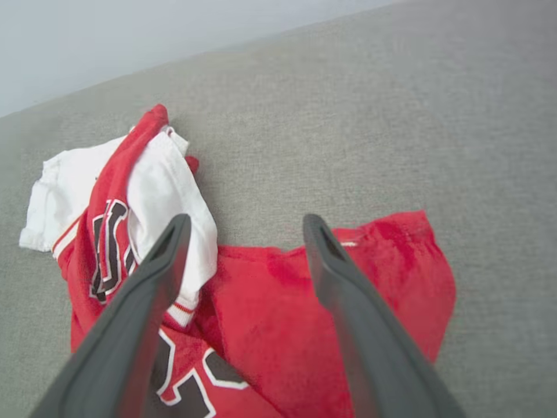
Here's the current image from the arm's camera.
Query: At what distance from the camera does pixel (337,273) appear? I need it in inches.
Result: Roughly 3.2 in
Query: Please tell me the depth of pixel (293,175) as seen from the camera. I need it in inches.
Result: Roughly 9.0 in
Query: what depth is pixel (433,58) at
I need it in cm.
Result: Roughly 26.9 cm
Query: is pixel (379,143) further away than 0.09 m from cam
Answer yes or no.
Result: Yes
